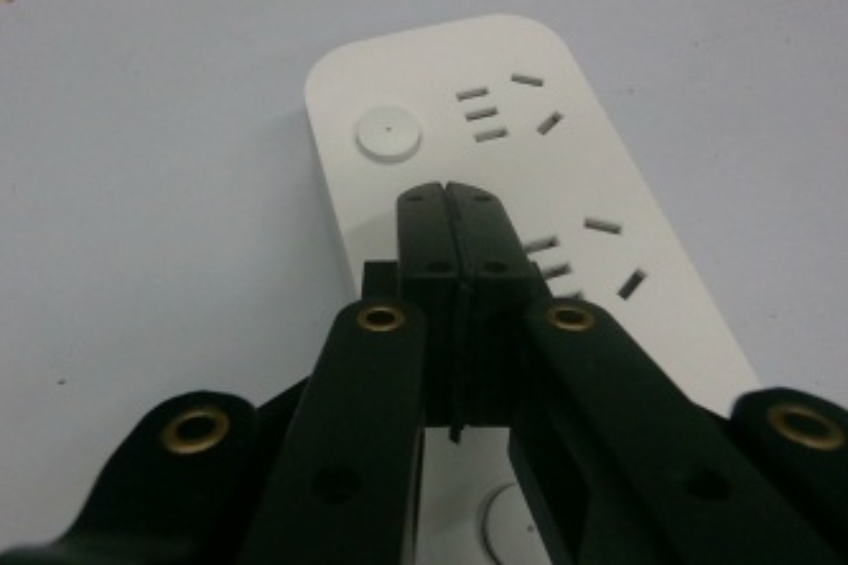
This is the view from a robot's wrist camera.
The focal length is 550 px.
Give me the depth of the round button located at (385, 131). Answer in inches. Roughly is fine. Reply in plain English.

Along the camera's viewing axis, the round button located at (385, 131) is 5 in out.

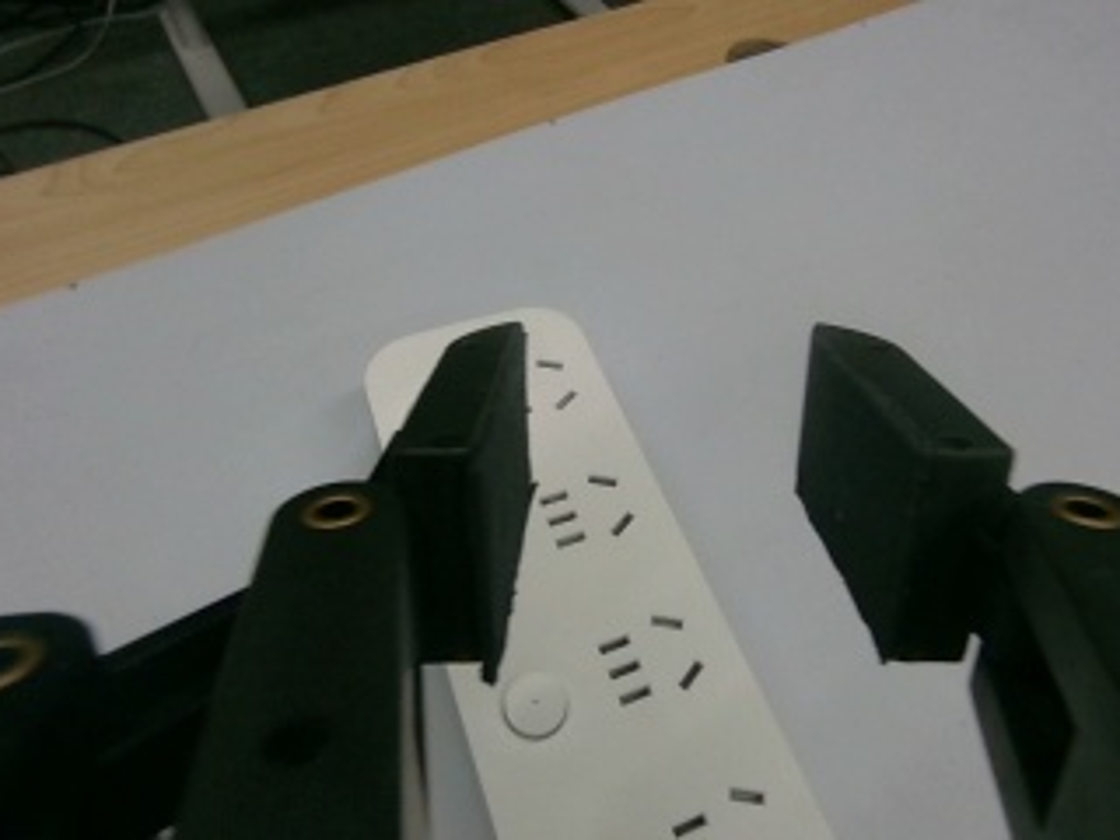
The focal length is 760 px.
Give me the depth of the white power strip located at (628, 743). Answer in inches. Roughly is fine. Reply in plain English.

Along the camera's viewing axis, the white power strip located at (628, 743) is 7 in out.

